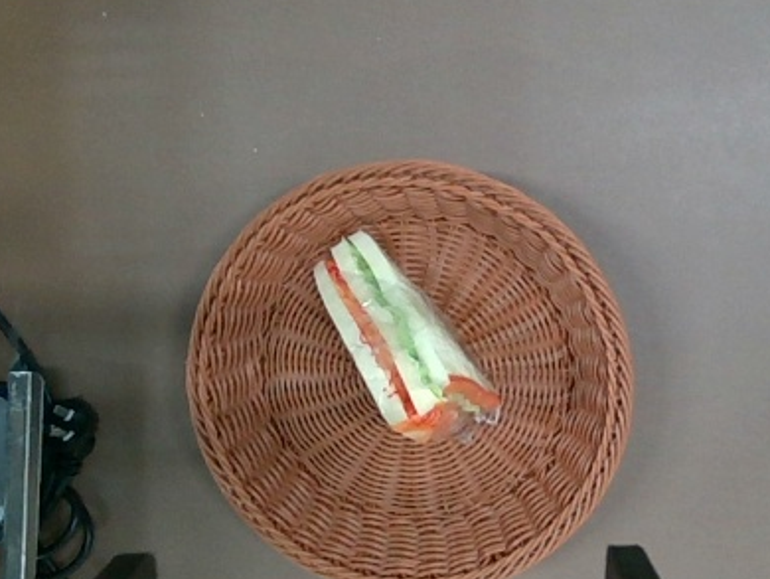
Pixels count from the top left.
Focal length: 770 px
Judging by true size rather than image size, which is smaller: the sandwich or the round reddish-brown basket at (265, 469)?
The sandwich.
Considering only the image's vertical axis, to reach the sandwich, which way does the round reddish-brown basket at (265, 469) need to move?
Up.
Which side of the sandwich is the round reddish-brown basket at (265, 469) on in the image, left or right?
Left.
